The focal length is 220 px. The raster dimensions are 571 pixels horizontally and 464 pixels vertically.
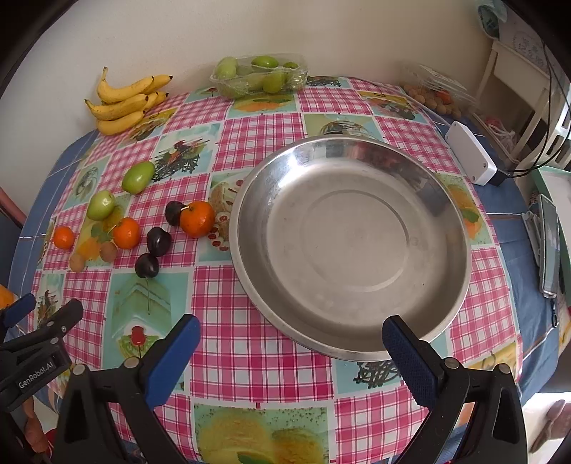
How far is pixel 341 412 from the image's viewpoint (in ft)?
0.46

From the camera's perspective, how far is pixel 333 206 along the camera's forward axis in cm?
22.5

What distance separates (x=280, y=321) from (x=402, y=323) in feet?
0.28

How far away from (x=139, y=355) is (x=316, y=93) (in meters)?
0.49

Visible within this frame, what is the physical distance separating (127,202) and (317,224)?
26.4 centimetres

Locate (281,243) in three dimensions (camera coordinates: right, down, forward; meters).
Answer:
(-0.007, -0.007, 0.209)

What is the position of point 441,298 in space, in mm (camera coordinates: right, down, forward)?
(141, 43, 164)

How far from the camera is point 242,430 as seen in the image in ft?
0.44

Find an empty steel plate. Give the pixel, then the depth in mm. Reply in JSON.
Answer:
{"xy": [352, 246], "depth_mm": 206}

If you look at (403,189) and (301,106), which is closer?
(403,189)

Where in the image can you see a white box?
[470, 157]

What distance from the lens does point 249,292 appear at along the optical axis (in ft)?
0.52

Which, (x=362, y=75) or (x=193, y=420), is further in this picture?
(x=362, y=75)

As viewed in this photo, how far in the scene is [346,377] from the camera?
0.15m

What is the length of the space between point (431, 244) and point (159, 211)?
1.039 feet

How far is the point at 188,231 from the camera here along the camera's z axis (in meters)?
0.20

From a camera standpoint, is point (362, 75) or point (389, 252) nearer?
point (389, 252)

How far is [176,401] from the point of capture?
0.474 ft

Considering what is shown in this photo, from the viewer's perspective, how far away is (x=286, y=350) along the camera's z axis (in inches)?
6.62
